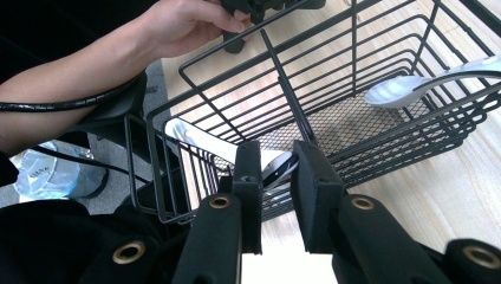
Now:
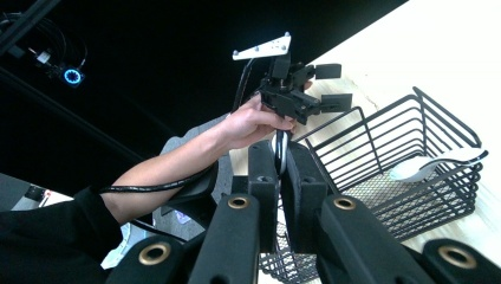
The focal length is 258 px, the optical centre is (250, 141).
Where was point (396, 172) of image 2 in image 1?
[373, 95]
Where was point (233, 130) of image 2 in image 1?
[160, 27]
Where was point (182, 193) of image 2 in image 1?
[96, 114]
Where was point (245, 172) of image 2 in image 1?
[182, 91]
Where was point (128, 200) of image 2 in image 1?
[10, 123]
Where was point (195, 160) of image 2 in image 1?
[108, 69]
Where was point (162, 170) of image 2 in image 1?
[58, 82]
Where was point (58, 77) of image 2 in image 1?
out of view
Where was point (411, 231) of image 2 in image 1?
[382, 168]
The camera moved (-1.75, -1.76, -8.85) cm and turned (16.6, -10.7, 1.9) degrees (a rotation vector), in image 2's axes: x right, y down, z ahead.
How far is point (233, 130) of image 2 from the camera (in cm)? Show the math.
Match in image 1: (160, 27)
Lens distortion: small
Without the rotation = (160, 27) rotated by (-16.6, 10.7, -1.9) degrees = (214, 113)
Parallax in x = 214 - 233 = -19 px
Pixels from centre = 214 - 250 = -36 px
Depth = (focal length * move right - pixels from centre * move ahead) / parallax = (258 * (-1.75) - (-36) * (-8.85)) / (-19) = (-451.5 - 318.6) / (-19) = -770.1 / (-19) = 40.5 cm
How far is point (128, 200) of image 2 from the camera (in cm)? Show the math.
Match in image 1: (10, 123)
Lens distortion: small
Without the rotation = (10, 123) rotated by (-16.6, 10.7, -1.9) degrees = (84, 203)
Parallax in x = 84 - 128 = -44 px
Pixels from centre = 84 - 250 = -166 px
Depth = (focal length * move right - pixels from centre * move ahead) / parallax = (258 * (-1.75) - (-166) * (-8.85)) / (-44) = (-451.5 - 1469.1) / (-44) = -1920.6 / (-44) = 43.6 cm
